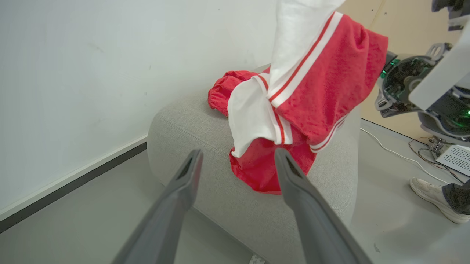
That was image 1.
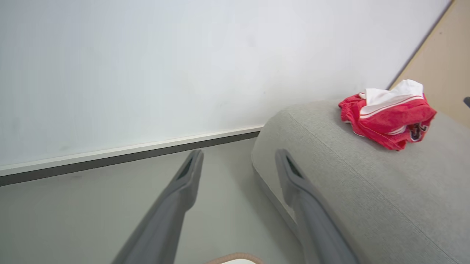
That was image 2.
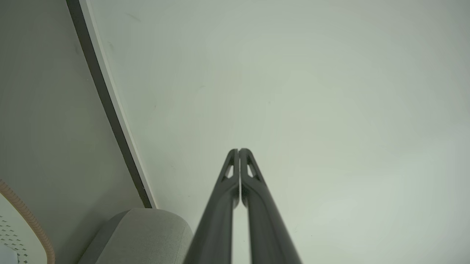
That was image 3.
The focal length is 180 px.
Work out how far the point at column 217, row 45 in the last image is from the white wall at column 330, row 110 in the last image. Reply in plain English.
The point at column 217, row 45 in the last image and the white wall at column 330, row 110 in the last image are 44.3 cm apart.
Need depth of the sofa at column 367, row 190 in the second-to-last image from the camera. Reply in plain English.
Looking through the camera, the sofa at column 367, row 190 in the second-to-last image is about 35.0 cm away.
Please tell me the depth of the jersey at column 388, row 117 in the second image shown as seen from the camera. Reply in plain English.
In camera coordinates, the jersey at column 388, row 117 in the second image shown has a depth of 38.5 cm.
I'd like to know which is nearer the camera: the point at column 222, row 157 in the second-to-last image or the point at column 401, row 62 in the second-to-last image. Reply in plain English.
Of the two, the point at column 222, row 157 in the second-to-last image and the point at column 401, row 62 in the second-to-last image, the one nearest the camera is the point at column 222, row 157 in the second-to-last image.
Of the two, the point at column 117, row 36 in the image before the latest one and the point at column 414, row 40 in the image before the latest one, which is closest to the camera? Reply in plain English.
Comparing the point at column 117, row 36 in the image before the latest one and the point at column 414, row 40 in the image before the latest one, the smaller distance from the camera belongs to the point at column 117, row 36 in the image before the latest one.
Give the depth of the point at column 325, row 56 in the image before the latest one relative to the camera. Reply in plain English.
The estimated depth of the point at column 325, row 56 in the image before the latest one from the camera is 78.1 cm.
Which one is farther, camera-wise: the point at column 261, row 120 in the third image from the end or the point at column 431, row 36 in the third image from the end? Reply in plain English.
Checking the point at column 261, row 120 in the third image from the end against the point at column 431, row 36 in the third image from the end, the farther from the camera turns out to be the point at column 431, row 36 in the third image from the end.
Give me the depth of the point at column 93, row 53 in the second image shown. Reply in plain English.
In camera coordinates, the point at column 93, row 53 in the second image shown has a depth of 39.5 cm.
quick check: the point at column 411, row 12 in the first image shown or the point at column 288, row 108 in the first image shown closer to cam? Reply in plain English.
Comparing the point at column 411, row 12 in the first image shown with the point at column 288, row 108 in the first image shown, the nearer to the camera is the point at column 288, row 108 in the first image shown.
